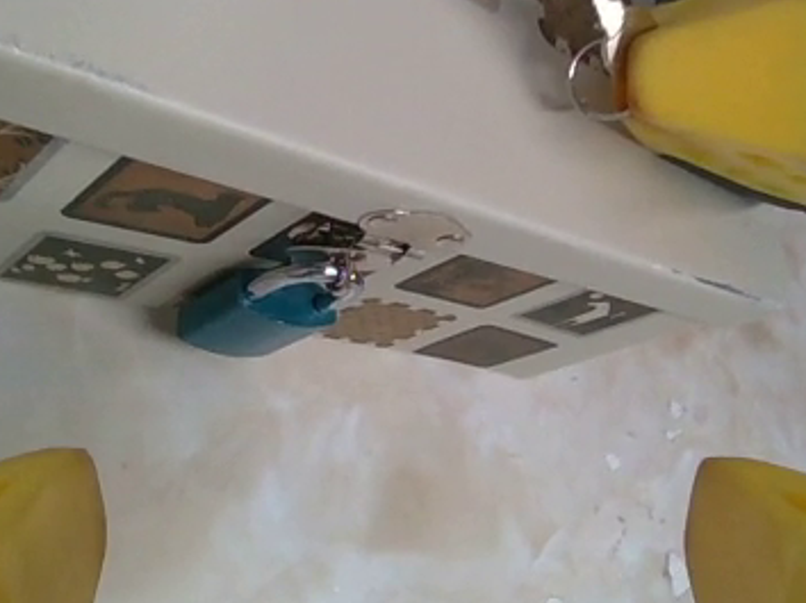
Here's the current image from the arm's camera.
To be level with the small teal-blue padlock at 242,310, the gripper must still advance 7.8 cm.
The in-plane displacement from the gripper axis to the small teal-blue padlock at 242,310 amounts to 3.0 cm left and 3.0 cm down.
